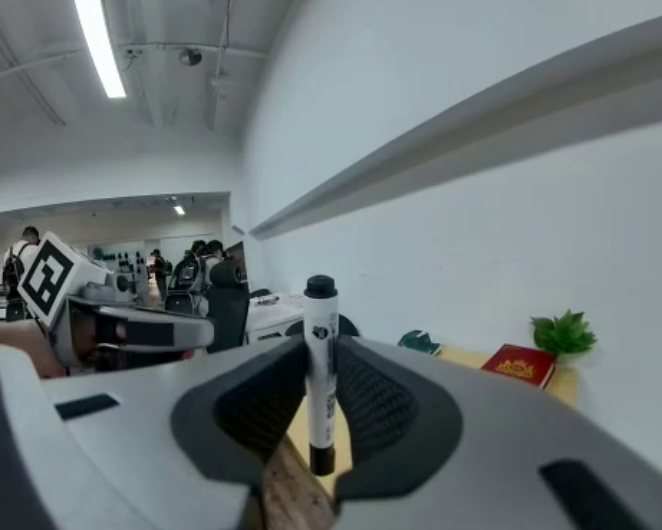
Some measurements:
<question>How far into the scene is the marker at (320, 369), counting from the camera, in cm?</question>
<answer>11.3 centimeters</answer>
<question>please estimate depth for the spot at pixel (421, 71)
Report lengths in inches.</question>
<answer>18.2 inches</answer>
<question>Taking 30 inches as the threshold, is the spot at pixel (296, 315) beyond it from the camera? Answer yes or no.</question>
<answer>yes</answer>
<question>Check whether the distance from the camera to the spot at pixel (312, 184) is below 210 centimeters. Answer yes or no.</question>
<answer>yes</answer>
